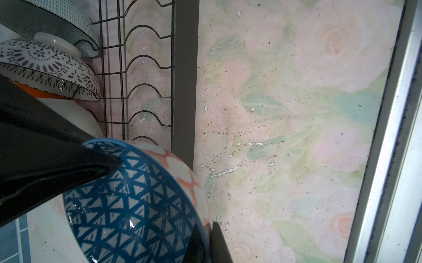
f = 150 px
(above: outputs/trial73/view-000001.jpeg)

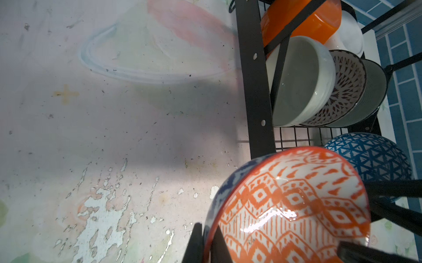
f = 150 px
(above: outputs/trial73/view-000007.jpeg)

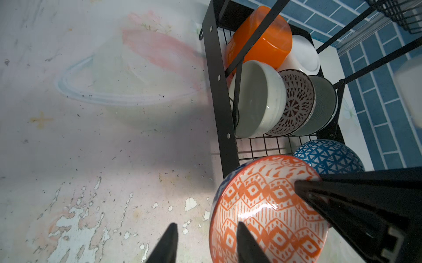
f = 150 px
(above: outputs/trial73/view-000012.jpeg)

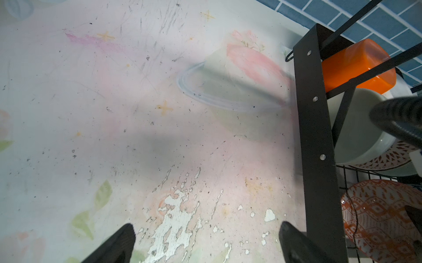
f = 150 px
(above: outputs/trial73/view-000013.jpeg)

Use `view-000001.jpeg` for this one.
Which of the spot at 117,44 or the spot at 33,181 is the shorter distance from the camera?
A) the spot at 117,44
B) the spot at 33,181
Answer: B
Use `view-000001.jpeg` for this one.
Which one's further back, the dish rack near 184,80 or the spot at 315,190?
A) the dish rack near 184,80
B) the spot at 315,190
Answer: A
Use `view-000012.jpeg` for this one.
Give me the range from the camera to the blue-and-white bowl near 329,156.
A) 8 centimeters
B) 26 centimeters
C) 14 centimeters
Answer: B
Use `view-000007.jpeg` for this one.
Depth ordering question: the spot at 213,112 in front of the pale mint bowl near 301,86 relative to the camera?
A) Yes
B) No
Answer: B
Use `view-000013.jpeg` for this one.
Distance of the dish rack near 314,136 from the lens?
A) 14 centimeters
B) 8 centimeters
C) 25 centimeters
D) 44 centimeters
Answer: C
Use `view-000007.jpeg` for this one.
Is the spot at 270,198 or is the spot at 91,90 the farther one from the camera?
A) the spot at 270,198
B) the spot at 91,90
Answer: B
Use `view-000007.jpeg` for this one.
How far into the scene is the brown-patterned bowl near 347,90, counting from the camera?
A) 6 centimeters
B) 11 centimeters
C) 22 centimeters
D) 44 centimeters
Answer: C
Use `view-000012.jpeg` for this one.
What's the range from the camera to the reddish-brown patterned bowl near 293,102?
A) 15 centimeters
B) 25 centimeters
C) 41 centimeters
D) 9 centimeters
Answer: B
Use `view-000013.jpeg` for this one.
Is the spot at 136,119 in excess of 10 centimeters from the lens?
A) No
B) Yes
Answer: B
